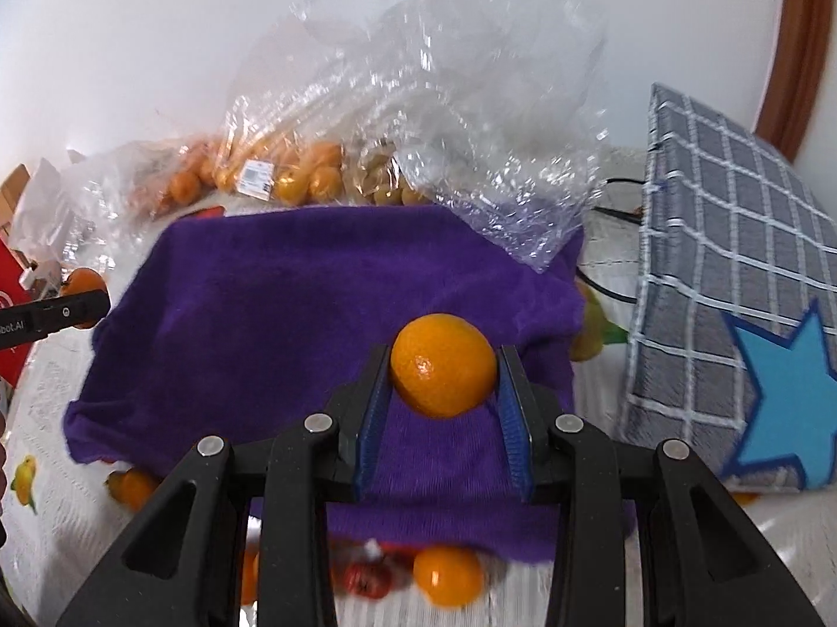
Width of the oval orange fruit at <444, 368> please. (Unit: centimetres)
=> 3.2cm.
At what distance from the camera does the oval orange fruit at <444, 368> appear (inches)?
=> 4.0in.
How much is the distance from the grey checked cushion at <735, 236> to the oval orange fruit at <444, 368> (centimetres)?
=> 25.4cm.
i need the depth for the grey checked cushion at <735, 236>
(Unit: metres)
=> 0.211m.
